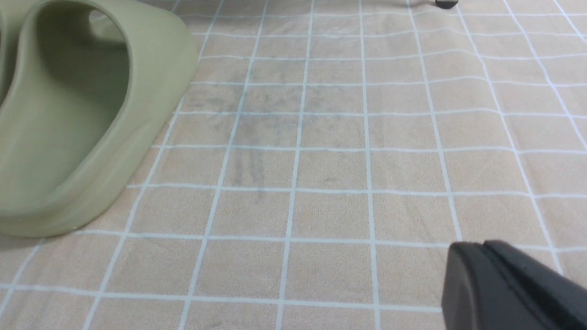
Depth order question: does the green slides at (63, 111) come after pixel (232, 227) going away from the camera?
yes

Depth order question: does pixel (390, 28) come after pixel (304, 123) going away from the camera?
yes

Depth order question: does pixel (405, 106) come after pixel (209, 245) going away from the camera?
yes

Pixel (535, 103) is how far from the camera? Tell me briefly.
Estimated at 36.0cm.

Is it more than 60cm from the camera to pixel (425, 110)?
no

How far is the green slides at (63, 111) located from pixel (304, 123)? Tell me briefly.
Roughly 17.6cm in a straight line.

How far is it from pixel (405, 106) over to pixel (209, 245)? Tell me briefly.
My estimate is 18.3cm.

